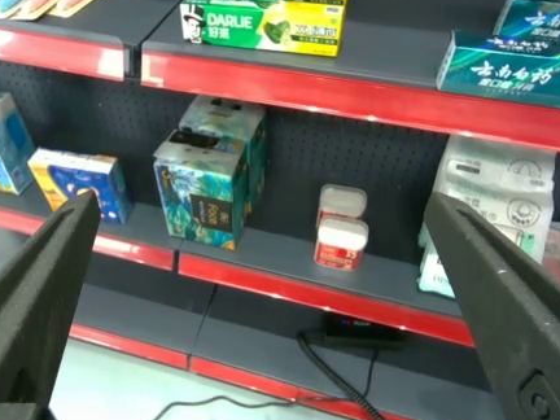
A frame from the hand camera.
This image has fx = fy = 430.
1. How far back is the point at [110, 323] relative to the point at [232, 222], as seen by the camera?
271 millimeters
2. How far back is the point at [227, 314] relative to the point at [432, 12], as seen by the camera?
445 millimeters
3. How far back is the point at [73, 392] relative to the point at [239, 126], as seen by the camera?
324 millimeters
4. how far between the point at [73, 392] and the point at [432, 12]
1125 millimeters
5. How much distance separates the camera from the point at [396, 144]?
841 millimeters
